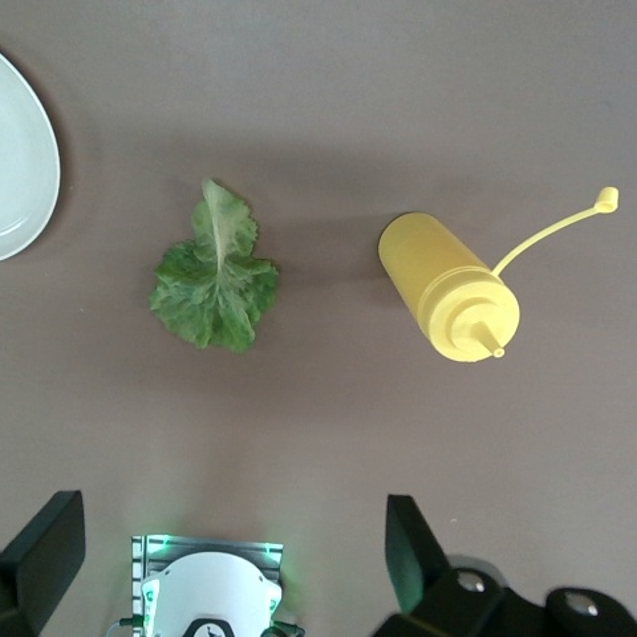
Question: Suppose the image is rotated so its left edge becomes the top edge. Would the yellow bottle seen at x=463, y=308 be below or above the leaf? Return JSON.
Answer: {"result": "below"}

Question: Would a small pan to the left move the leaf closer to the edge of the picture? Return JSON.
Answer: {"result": "no"}

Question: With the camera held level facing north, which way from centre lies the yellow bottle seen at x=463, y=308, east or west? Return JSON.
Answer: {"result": "east"}

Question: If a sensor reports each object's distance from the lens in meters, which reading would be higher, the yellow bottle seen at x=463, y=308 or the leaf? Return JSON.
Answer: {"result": "the leaf"}

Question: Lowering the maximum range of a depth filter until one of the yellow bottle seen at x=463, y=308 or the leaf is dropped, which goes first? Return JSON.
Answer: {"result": "the leaf"}

